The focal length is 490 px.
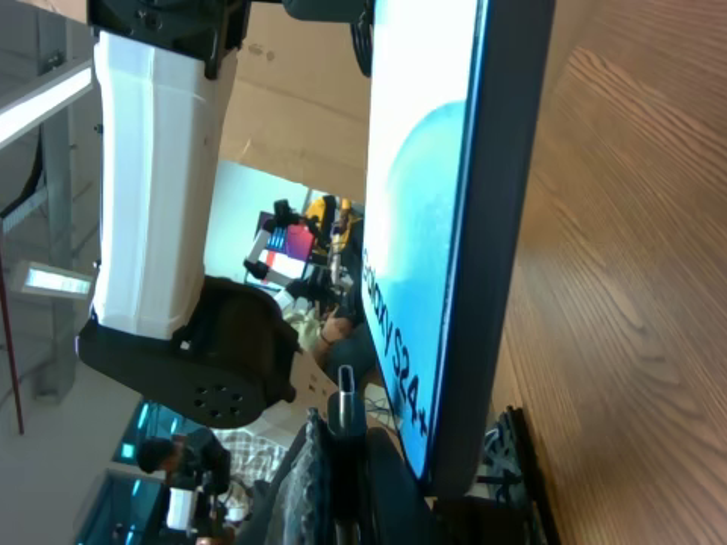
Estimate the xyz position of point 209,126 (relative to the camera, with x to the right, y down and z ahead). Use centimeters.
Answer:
(-7.9, -7.6, 25.2)

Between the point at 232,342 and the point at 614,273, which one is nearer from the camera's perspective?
the point at 232,342

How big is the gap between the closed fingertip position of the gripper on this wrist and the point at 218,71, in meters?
0.200

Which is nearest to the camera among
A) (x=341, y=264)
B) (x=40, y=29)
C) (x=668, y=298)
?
(x=668, y=298)

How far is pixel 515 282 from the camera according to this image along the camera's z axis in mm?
720

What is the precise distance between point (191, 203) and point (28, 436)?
484.7cm

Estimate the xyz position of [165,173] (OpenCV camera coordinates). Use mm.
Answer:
(-104, -52, 256)

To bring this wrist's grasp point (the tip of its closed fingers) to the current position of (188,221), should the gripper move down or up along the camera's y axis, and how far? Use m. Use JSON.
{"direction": "up", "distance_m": 0.063}

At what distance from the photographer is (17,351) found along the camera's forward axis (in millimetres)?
3987

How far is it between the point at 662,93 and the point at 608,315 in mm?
244

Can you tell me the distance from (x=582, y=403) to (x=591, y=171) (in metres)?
0.283

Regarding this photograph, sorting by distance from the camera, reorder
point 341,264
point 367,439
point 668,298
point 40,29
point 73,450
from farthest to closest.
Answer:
point 73,450 > point 40,29 > point 341,264 > point 668,298 > point 367,439

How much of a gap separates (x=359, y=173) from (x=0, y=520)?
4.393 meters

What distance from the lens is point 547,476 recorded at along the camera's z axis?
0.530 meters

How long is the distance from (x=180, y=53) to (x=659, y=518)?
46.0 centimetres

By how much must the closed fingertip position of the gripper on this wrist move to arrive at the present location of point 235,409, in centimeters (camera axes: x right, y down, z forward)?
(-8.7, 6.0, 24.2)

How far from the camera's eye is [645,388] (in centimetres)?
43.2

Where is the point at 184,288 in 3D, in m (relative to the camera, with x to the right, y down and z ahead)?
(-0.111, 0.010, 0.302)

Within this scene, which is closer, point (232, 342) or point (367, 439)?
point (367, 439)

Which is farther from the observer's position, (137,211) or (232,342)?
(232,342)

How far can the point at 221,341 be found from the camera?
12.85 inches

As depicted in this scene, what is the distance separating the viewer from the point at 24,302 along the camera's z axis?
386.4 cm

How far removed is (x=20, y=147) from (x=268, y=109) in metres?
3.277

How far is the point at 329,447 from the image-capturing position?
81mm

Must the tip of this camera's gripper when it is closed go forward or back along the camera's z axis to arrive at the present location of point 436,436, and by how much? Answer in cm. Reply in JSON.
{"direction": "back", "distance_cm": 2.7}

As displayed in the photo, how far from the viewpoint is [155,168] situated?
0.835 feet

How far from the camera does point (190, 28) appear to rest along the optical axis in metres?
0.214
